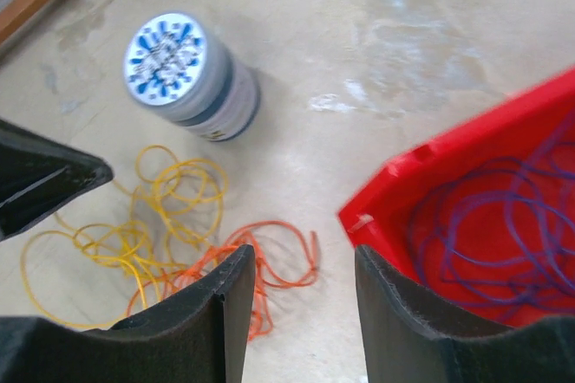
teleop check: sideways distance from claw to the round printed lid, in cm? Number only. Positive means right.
-8.4

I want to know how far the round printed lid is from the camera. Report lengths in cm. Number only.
22.8

